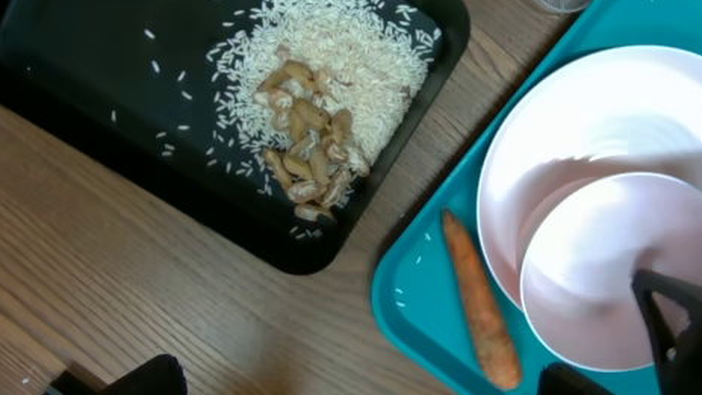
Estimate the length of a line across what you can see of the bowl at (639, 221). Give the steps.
True span ≈ 13.0 cm
Edge pixels: (544, 344), (697, 191)
Span in the image = sqrt((697 - 544)^2 + (344 - 191)^2) = 216 px
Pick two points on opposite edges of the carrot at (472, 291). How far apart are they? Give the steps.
True span ≈ 12.3 cm
Edge pixels: (443, 212), (509, 390)
Span in the image = sqrt((509 - 443)^2 + (390 - 212)^2) = 190 px
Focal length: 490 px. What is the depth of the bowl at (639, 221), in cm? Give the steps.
Depth = focal length * true span / span in the image = 490 * 13.0 / 216 = 29.5 cm
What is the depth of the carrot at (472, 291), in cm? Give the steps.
Depth = focal length * true span / span in the image = 490 * 12.3 / 190 = 31.7 cm
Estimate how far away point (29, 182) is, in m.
0.33
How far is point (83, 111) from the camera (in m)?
0.32
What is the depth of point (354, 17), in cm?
30.1
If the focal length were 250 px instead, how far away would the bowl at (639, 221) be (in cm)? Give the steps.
Depth = focal length * true span / span in the image = 250 * 13.0 / 216 = 15.0 cm
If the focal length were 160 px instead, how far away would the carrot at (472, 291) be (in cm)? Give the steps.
Depth = focal length * true span / span in the image = 160 * 12.3 / 190 = 10.4 cm
